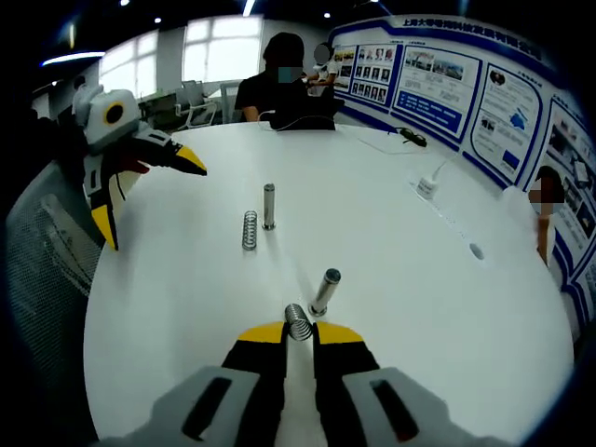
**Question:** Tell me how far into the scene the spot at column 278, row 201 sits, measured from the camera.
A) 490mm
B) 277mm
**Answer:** B)

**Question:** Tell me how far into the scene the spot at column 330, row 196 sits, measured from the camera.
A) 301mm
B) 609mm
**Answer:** A)

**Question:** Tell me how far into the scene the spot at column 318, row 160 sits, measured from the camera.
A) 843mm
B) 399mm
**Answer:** B)

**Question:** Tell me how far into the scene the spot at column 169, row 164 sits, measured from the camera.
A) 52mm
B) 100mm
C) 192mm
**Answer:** C)

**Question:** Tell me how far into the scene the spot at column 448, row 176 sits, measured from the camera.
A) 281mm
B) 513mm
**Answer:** B)

